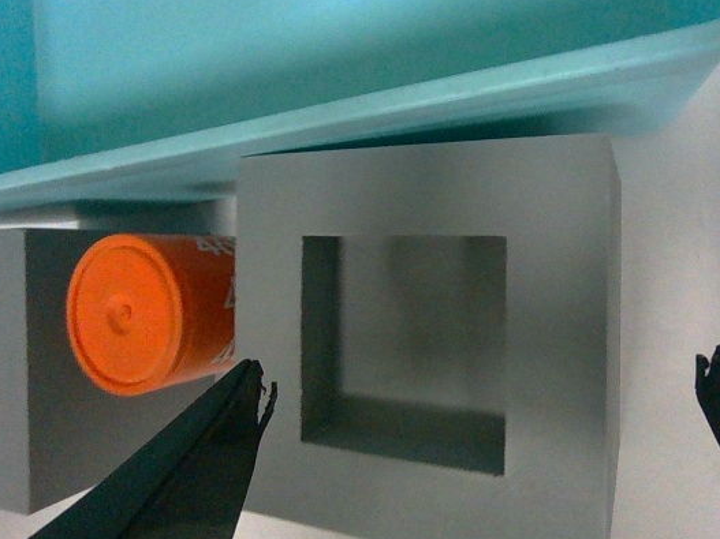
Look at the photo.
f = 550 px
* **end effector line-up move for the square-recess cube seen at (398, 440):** 1 centimetre left / 4 centimetres down
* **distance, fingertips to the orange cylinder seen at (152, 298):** 10 centimetres
